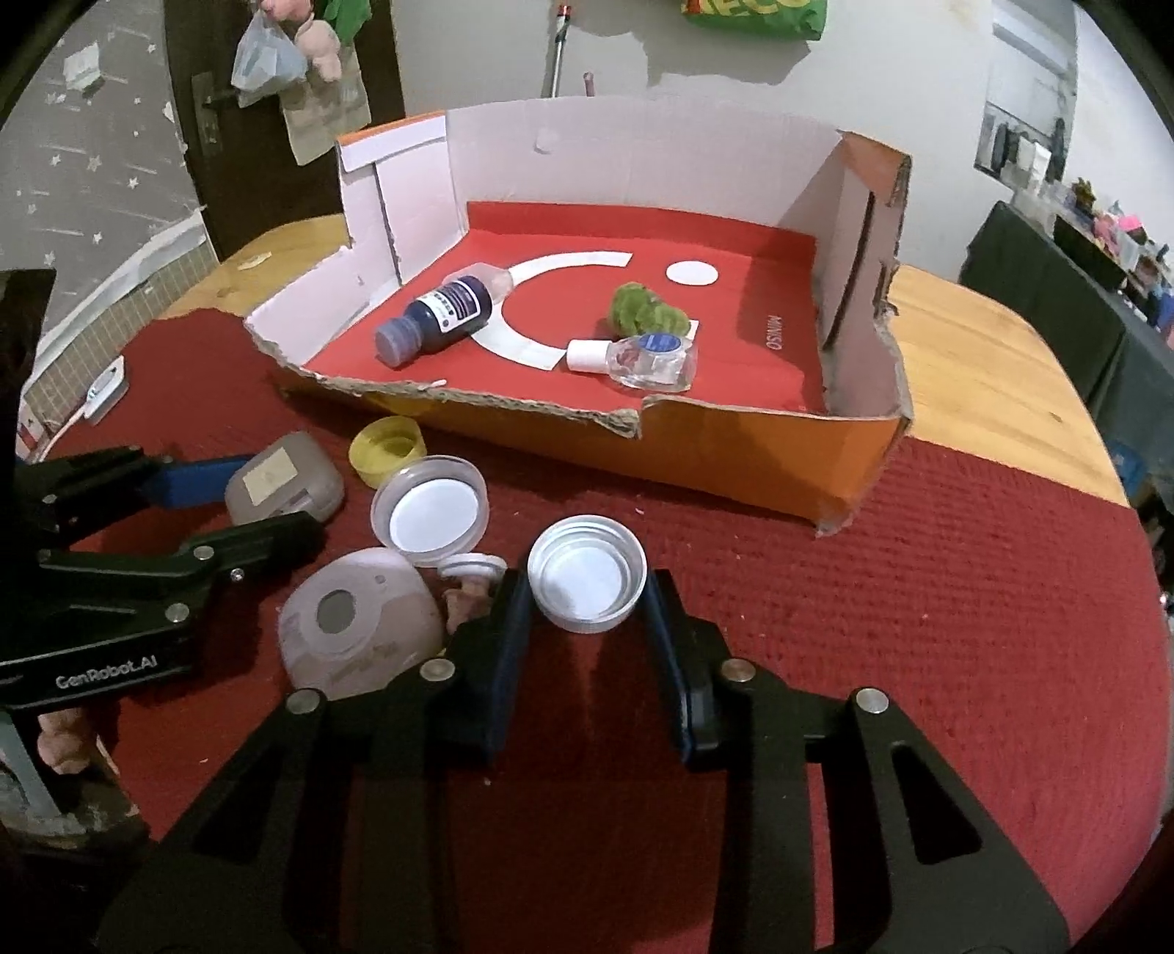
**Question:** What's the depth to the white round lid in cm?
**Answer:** 12.0

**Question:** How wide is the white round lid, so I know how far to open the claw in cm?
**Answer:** 3.3

